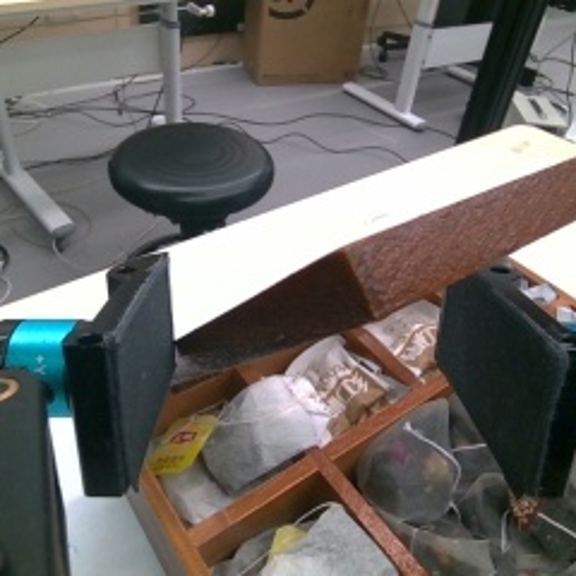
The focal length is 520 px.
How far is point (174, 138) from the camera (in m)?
1.04
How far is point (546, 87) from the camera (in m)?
2.61
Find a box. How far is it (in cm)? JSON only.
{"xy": [301, 32], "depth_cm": 240.8}
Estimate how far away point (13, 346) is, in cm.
7.9
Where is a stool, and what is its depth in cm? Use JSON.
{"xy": [193, 171], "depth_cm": 94.5}
